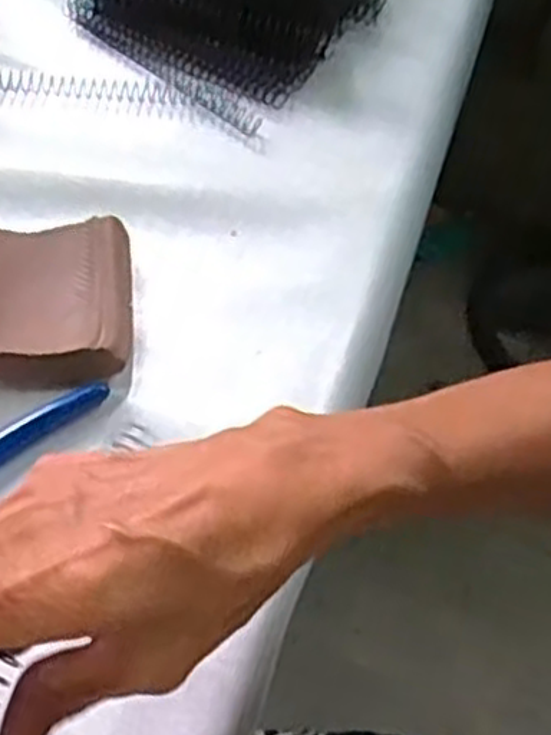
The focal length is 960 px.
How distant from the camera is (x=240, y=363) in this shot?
0.46m

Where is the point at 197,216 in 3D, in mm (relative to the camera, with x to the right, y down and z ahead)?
(-43, -82, 516)

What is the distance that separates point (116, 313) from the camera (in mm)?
447

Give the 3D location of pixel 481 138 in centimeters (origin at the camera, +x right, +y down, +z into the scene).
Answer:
(32.9, -37.4, 159.4)

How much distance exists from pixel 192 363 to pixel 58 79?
21.6 centimetres

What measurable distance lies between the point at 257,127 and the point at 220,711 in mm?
341

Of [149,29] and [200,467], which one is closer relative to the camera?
[200,467]

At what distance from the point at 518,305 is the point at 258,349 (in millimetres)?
1305

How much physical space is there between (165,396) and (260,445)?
0.16 meters

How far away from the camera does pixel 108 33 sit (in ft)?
1.97

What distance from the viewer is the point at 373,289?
0.51 metres

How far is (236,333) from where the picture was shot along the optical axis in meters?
0.47

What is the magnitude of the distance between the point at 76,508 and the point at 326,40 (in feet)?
1.40

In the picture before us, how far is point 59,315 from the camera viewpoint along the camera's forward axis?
0.44m

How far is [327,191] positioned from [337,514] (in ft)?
0.94

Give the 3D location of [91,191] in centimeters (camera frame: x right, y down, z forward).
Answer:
(-10.1, -9.6, 51.3)

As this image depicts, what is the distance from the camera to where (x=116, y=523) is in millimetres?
258

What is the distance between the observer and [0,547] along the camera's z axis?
0.828ft

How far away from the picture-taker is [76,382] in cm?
43.0
